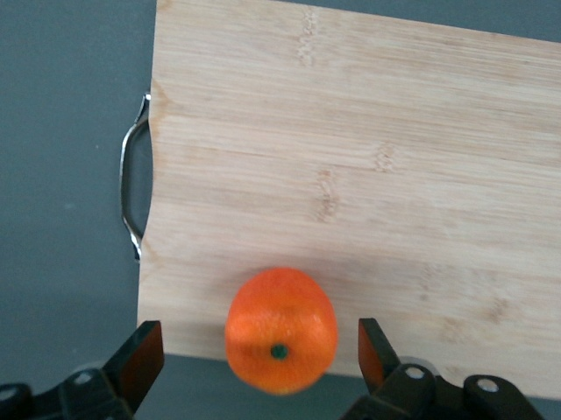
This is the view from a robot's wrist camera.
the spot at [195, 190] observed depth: 22.0 centimetres
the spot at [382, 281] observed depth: 23.1 centimetres
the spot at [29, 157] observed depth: 22.7 centimetres
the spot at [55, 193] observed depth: 23.2 centimetres
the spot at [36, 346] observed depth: 25.1 centimetres
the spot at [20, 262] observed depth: 24.0 centimetres
